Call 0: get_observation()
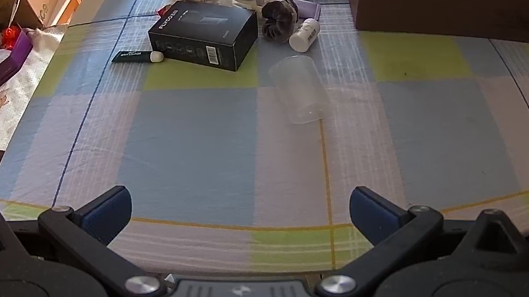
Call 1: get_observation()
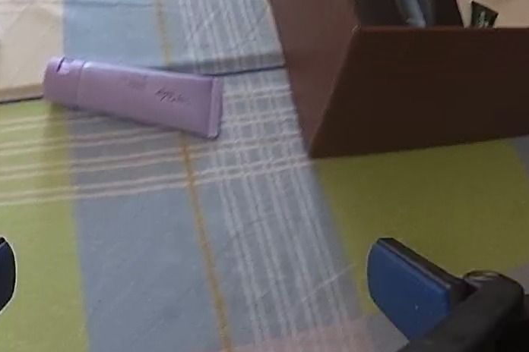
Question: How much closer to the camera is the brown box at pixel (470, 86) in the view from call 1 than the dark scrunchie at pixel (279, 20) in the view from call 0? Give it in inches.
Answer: 6 inches

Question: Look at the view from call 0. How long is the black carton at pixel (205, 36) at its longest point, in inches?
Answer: 5 inches

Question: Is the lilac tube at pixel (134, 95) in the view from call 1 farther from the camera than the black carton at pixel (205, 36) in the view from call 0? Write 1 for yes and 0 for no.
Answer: 0

